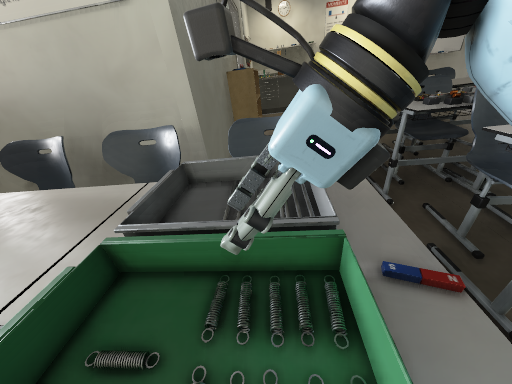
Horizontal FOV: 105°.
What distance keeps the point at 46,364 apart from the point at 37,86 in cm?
195.4

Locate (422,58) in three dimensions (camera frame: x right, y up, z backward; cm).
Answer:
(7.9, 6.4, -9.3)

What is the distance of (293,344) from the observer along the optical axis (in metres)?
0.23

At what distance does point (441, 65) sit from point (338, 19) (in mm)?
2573

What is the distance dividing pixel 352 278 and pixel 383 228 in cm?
18.2

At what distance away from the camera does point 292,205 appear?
46.4 centimetres

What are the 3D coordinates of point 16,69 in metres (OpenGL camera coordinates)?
(-1.621, 0.829, -1.323)

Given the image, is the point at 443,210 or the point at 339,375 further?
the point at 443,210

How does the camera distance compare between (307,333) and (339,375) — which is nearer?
(339,375)

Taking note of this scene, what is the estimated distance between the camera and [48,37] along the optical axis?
1.21 metres

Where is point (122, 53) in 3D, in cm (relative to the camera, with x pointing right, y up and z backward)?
(-83.9, 87.1, -122.9)

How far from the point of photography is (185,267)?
0.33 m

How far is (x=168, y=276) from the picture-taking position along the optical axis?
1.082ft

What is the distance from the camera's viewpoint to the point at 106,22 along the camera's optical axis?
1154 millimetres

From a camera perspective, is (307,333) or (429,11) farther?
(307,333)

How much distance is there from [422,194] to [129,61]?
2.33 m

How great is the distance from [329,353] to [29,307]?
1.146 ft

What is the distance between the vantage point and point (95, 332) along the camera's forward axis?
0.27 m

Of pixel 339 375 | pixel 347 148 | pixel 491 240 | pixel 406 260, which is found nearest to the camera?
pixel 347 148

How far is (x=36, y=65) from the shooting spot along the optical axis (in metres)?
1.30

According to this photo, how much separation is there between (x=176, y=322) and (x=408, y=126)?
226.5 centimetres

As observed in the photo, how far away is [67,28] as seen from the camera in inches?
46.58

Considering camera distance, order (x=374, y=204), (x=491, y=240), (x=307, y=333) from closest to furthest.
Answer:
(x=307, y=333) < (x=374, y=204) < (x=491, y=240)
